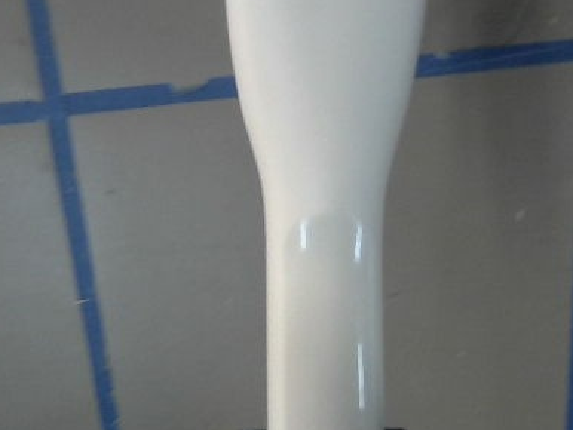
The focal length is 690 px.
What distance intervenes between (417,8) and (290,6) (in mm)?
26

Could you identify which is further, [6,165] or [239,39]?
[6,165]

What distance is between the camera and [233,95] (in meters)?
0.31

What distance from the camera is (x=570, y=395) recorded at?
36.0 cm

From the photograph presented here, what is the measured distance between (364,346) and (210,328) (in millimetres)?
225

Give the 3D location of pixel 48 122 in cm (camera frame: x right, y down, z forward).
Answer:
(-10.9, -4.3, 31.4)

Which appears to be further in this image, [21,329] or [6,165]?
[21,329]

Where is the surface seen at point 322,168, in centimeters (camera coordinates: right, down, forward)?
(0.7, -0.9, 12.9)

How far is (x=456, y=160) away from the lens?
0.32 m

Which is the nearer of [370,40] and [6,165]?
[370,40]

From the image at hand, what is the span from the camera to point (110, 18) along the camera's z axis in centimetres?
30.1

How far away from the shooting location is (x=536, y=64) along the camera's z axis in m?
0.31

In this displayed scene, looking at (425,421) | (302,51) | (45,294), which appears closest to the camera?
(302,51)

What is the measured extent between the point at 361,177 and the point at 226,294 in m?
0.22

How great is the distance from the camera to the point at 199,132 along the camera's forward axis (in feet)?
1.04

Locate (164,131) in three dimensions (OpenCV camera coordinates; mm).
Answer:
(-56, -39, 316)

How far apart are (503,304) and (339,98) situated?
0.25 m

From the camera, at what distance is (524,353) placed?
35.3cm

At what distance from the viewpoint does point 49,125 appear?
0.31 meters

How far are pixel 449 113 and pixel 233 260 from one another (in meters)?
0.12

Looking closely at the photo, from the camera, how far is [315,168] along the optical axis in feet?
0.42

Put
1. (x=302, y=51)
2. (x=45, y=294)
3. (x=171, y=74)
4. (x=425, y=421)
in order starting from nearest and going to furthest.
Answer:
(x=302, y=51) < (x=171, y=74) < (x=45, y=294) < (x=425, y=421)

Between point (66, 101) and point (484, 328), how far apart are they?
0.755 ft
